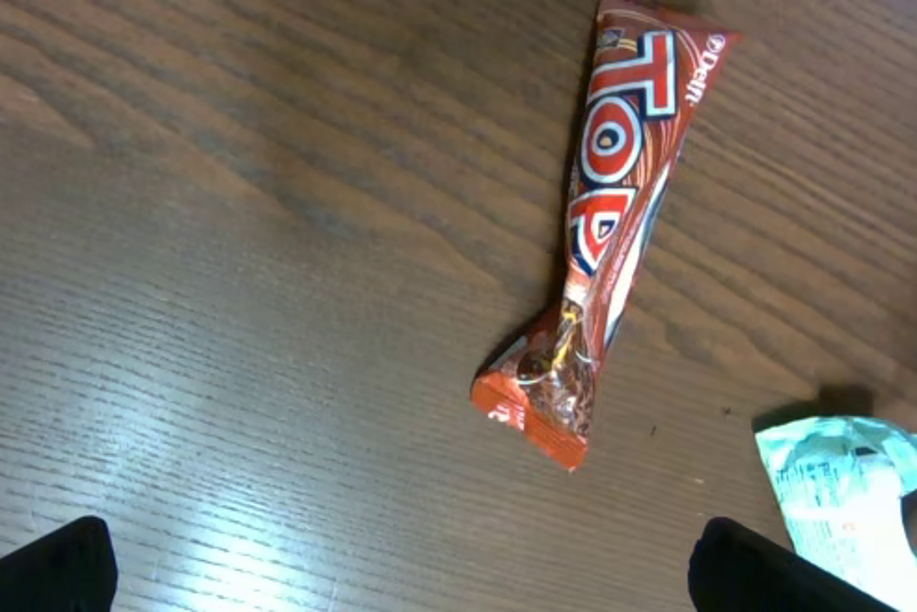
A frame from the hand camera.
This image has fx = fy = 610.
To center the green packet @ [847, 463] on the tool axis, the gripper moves 19.4 cm right and 9.2 cm down.
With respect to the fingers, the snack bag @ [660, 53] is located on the right.
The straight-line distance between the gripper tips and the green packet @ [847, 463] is 25.7 cm.
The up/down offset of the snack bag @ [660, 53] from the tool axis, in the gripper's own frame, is 6.9 cm up.
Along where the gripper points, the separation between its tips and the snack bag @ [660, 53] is 16.7 cm.
